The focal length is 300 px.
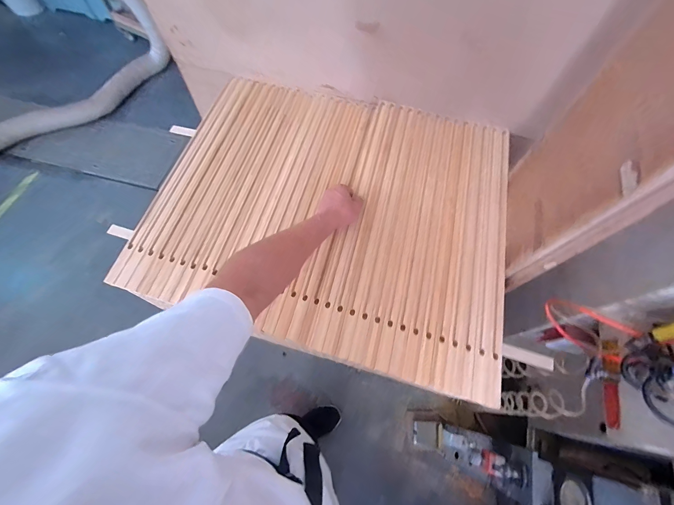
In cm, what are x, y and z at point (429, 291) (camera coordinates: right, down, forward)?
(18.2, 7.7, 59.8)

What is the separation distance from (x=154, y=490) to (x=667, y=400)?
0.745 metres

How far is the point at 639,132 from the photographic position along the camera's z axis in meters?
0.372

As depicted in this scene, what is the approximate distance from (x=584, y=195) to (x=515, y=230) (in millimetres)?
190

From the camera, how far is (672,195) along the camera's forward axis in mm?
336

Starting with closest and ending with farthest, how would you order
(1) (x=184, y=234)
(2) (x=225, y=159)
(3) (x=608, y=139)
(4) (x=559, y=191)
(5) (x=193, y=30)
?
(3) (x=608, y=139)
(4) (x=559, y=191)
(1) (x=184, y=234)
(2) (x=225, y=159)
(5) (x=193, y=30)

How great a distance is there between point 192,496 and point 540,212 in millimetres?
610

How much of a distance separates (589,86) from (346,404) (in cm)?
136.3

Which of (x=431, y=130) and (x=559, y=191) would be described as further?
(x=431, y=130)

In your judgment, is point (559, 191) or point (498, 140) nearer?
point (559, 191)

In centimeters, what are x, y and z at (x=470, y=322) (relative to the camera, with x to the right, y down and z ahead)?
(25.4, 13.3, 57.8)

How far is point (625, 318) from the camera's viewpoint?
2.116 ft

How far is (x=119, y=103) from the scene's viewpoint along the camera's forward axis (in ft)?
7.250

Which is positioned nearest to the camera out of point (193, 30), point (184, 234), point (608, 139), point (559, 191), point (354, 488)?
point (608, 139)

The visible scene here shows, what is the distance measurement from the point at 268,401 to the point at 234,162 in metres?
1.084

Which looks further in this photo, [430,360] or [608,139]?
[430,360]

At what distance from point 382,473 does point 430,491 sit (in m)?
0.195

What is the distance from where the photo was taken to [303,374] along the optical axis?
1412 millimetres

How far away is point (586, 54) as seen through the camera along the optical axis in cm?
55.4

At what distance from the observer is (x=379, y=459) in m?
1.305

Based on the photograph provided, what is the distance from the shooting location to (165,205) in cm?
69.7

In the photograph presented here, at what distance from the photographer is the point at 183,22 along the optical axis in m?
0.824

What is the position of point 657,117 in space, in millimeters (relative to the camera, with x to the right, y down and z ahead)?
(368, -155, 350)
